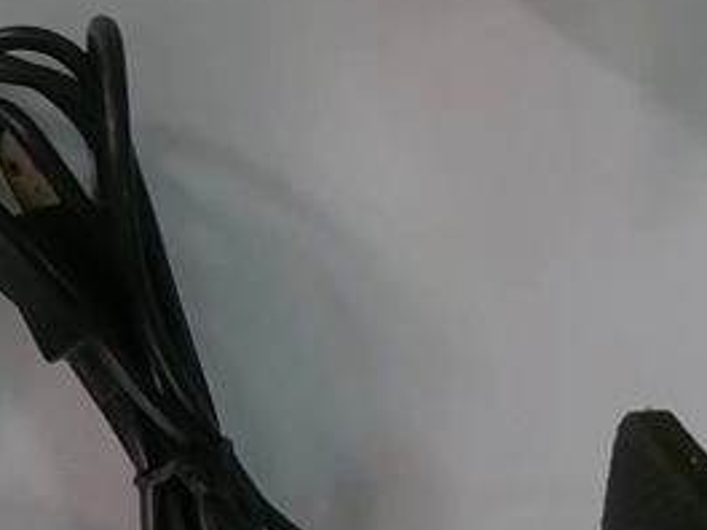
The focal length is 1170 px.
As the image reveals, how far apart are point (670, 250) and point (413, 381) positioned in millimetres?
56

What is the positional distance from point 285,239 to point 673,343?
75mm

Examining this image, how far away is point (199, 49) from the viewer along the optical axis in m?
0.181

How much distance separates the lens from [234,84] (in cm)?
18.4

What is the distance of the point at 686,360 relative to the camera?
0.707 feet

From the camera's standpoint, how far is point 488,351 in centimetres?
19.8

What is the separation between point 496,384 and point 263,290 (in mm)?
44

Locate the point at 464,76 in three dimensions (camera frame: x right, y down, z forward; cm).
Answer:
(1.7, -3.0, 20.2)

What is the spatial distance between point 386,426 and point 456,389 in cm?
1.4

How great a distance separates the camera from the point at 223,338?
177 millimetres

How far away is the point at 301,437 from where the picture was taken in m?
0.181

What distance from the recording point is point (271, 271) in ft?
0.599

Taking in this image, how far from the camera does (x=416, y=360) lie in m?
0.192

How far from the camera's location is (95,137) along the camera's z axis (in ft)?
0.515

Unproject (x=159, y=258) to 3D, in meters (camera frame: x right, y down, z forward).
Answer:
(-0.027, -0.001, 0.158)

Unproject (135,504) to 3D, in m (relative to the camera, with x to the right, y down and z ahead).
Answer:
(-0.032, 0.036, 0.168)

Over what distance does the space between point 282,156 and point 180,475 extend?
2.24 inches
